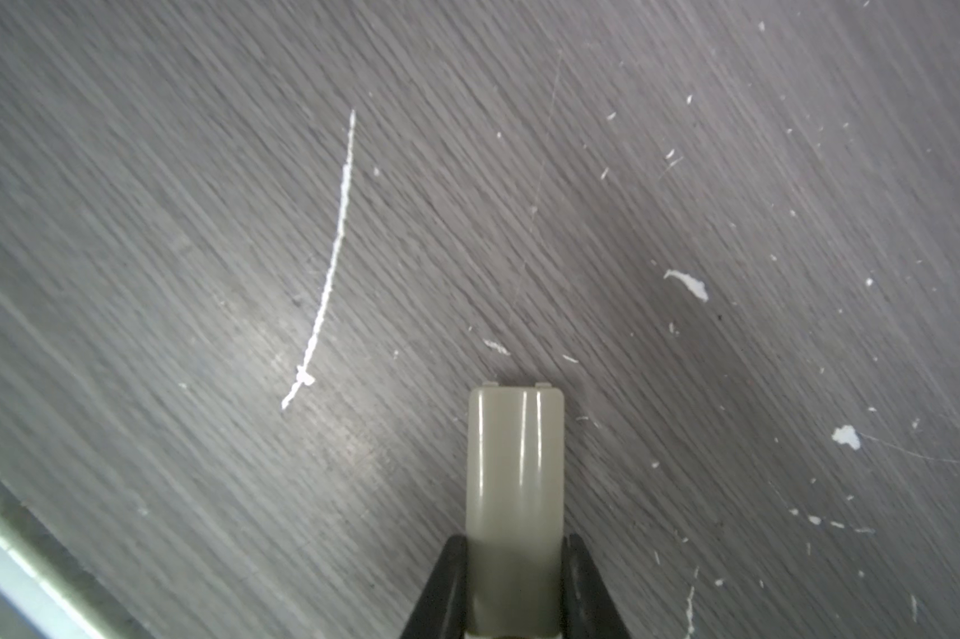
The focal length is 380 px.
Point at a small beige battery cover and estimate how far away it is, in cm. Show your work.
Pixel: (513, 455)
Edge pixels: (466, 521), (563, 523)
Span in the image = sqrt((563 - 466)^2 + (523 - 521)^2) = 97 px
True span ≈ 2.3 cm
Distance = focal length * true span / span in the image = 380 * 2.3 / 97 = 9.0 cm
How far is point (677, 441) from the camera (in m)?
0.121
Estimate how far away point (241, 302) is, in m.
0.103
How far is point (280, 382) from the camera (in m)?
0.105
